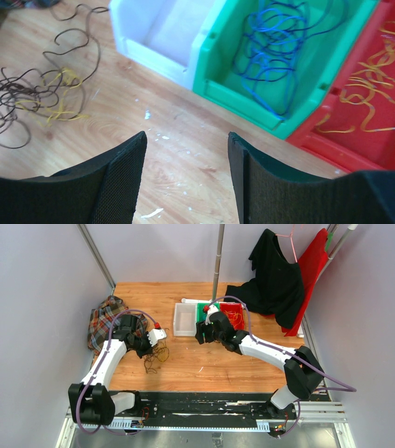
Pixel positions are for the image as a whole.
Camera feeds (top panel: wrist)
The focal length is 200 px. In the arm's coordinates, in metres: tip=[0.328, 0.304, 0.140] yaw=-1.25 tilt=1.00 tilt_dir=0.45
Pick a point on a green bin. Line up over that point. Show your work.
Green bin: at (224, 89)
Going straight down, the gripper lands at: (209, 136)
Error right in the picture ≈ 0.024 m
Error up in the picture ≈ 0.052 m
Picture right, in the arm's axes = (cos(yaw), sin(yaw)) = (cos(-1.25), sin(-1.25)) = (0.315, -0.949)
Picture up, in the arm's axes = (-sin(yaw), cos(yaw)) = (0.949, 0.315)
Move = error right * picture right + error up * picture up = 0.024 * (0.315, -0.949) + 0.052 * (0.949, 0.315) = (0.057, -0.006) m
Target = tip + move = (0.328, 0.304) + (0.057, -0.006) = (0.385, 0.298) m
Length of the move = sqrt(0.057^2 + (-0.006)^2) = 0.057 m
Lined up before moving (within 0.02 m)? 0.057 >= 0.02, so no
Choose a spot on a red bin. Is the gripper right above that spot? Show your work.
Red bin: at (345, 135)
Going straight down, the gripper lands at: (209, 136)
Error right in the picture ≈ 0.163 m
Error up in the picture ≈ 0.001 m
Picture right, in the arm's axes = (cos(yaw), sin(yaw)) = (cos(-1.25), sin(-1.25)) = (0.315, -0.949)
Picture up, in the arm's axes = (-sin(yaw), cos(yaw)) = (0.949, 0.315)
Move = error right * picture right + error up * picture up = 0.163 * (0.315, -0.949) + 0.001 * (0.949, 0.315) = (0.052, -0.154) m
Target = tip + move = (0.328, 0.304) + (0.052, -0.154) = (0.380, 0.150) m
Length of the move = sqrt(0.052^2 + (-0.154)^2) = 0.163 m
Lined up (within 0.02 m)? 0.163 >= 0.02, so no
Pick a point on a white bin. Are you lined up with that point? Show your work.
White bin: at (159, 28)
Going straight down, the gripper lands at: (209, 136)
Error right in the picture ≈ -0.072 m
Error up in the picture ≈ 0.157 m
Picture right, in the arm's axes = (cos(yaw), sin(yaw)) = (cos(-1.25), sin(-1.25)) = (0.315, -0.949)
Picture up, in the arm's axes = (-sin(yaw), cos(yaw)) = (0.949, 0.315)
Move = error right * picture right + error up * picture up = -0.072 * (0.315, -0.949) + 0.157 * (0.949, 0.315) = (0.126, 0.118) m
Target = tip + move = (0.328, 0.304) + (0.126, 0.118) = (0.454, 0.422) m
Length of the move = sqrt(0.126^2 + 0.118^2) = 0.173 m
Lined up (within 0.02 m)? 0.173 >= 0.02, so no
